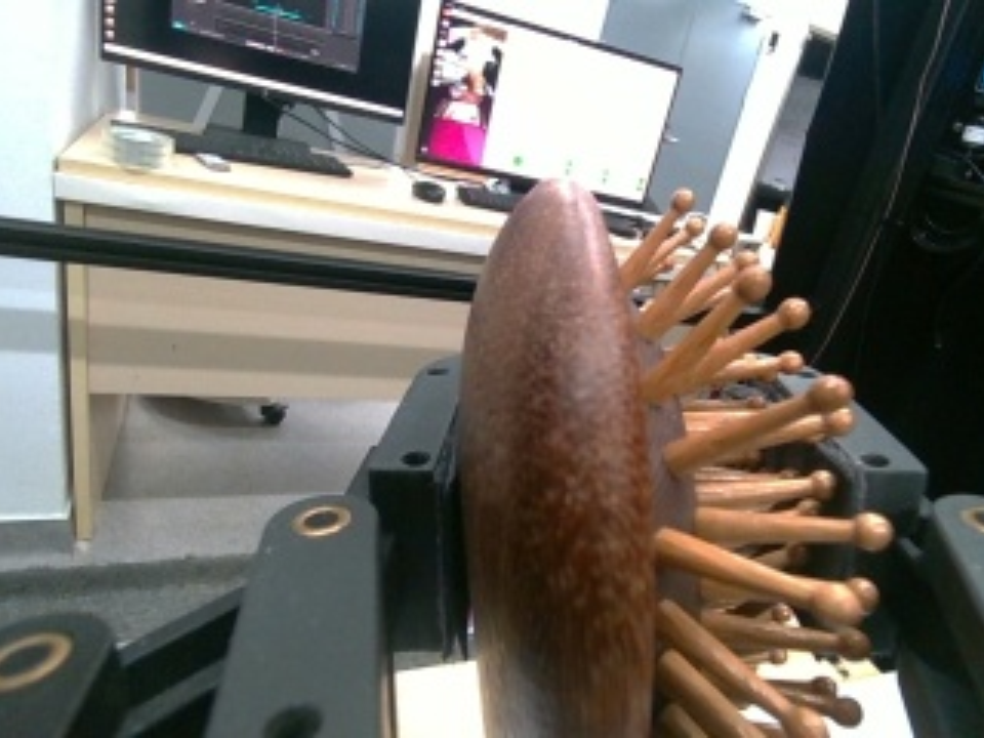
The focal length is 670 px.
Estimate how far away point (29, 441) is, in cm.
117.5
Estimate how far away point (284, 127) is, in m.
1.605
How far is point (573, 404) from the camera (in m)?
0.067
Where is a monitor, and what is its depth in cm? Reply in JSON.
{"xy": [545, 109], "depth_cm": 161.9}
